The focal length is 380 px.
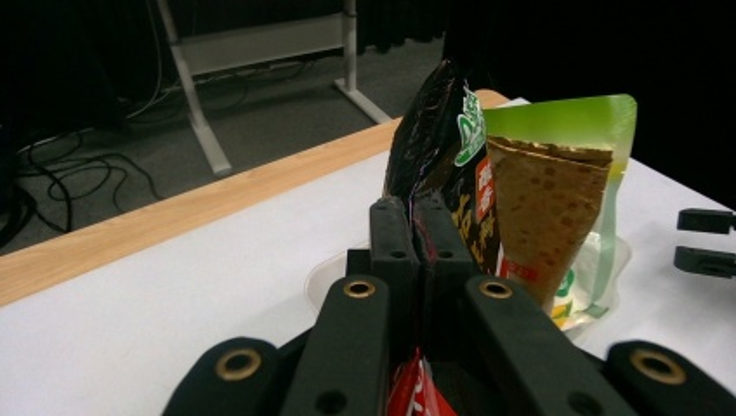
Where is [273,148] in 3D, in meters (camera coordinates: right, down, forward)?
(-0.398, -0.253, 1.578)

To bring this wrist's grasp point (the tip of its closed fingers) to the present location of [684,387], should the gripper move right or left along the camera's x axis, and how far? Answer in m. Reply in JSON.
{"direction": "right", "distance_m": 0.033}

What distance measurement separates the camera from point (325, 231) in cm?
41.5

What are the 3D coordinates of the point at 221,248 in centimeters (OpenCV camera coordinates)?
(-15.4, 4.2, 39.4)

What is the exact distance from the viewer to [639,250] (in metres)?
0.412

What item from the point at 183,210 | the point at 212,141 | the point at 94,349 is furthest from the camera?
the point at 212,141

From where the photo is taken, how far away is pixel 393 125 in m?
0.600

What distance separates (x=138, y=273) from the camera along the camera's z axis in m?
0.368

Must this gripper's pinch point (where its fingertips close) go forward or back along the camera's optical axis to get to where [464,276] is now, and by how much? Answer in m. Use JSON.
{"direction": "back", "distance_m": 0.035}

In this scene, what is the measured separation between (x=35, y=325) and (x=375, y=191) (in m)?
0.352

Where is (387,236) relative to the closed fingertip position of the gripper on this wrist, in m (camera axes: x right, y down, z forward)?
(-0.005, -0.001, -0.027)

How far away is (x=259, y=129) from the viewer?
1677 mm

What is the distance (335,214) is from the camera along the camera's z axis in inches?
17.10

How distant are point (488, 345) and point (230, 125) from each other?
179.7 cm

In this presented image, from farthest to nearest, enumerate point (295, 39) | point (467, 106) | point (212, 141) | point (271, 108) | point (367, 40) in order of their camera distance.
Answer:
point (367, 40) > point (271, 108) > point (295, 39) > point (212, 141) > point (467, 106)

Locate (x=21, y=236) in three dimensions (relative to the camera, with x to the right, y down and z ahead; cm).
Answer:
(-112.8, 9.1, 121.6)

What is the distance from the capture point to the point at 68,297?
1.142ft

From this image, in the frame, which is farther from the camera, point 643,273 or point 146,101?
point 146,101

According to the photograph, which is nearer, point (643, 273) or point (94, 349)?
point (94, 349)

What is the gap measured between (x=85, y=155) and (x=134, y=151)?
0.184m

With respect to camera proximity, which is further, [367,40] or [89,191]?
[367,40]

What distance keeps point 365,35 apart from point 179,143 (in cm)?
121.1

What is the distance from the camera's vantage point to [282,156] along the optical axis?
5.055 ft

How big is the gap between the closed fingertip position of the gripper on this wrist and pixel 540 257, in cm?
16.1

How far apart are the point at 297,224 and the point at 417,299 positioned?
352 millimetres

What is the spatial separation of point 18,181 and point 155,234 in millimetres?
1456

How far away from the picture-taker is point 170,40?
1.382 metres
